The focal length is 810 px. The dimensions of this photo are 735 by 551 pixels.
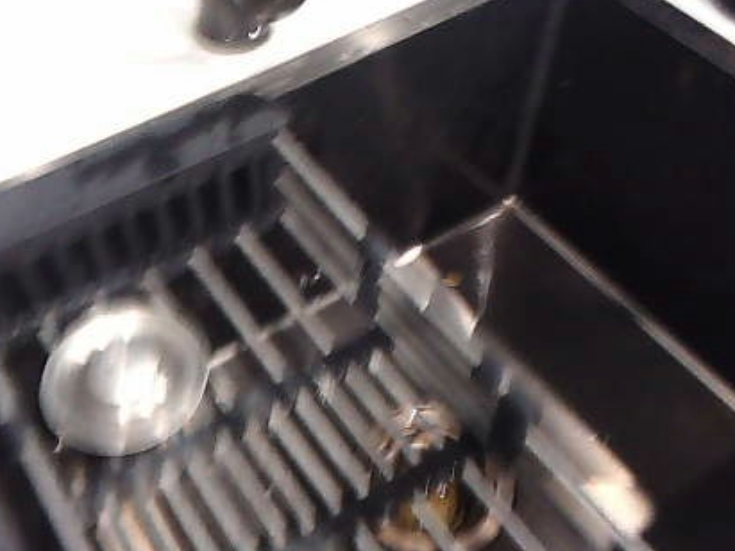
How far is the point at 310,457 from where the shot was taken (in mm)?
414

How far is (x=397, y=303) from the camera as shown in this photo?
0.409m

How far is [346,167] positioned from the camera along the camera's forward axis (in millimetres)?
546

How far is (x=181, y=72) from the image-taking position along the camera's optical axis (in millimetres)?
485

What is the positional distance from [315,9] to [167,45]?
3.86 inches

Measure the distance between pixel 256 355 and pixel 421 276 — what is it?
236 millimetres

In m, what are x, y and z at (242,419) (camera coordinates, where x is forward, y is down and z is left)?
(0.416, 0.075, 0.065)

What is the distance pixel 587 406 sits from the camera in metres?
0.581

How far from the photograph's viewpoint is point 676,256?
580 millimetres

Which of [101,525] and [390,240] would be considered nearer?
[101,525]

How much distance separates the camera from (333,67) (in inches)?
19.14

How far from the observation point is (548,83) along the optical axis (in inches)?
23.85

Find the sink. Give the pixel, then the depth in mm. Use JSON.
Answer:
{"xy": [655, 219], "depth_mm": 581}

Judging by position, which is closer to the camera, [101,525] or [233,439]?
[101,525]

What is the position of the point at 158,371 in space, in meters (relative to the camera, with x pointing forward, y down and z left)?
(0.421, 0.051, 0.111)

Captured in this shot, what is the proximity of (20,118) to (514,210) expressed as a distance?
39.7 cm

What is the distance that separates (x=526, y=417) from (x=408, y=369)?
0.300ft

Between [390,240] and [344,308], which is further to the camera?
[390,240]
